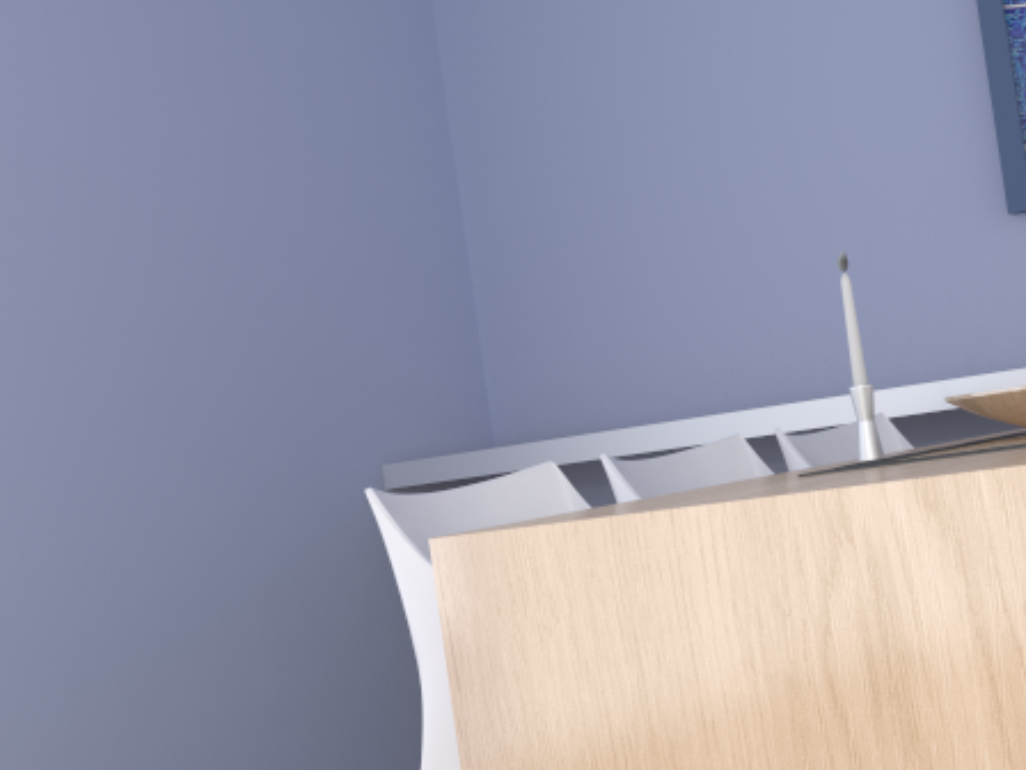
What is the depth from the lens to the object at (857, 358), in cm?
333.6
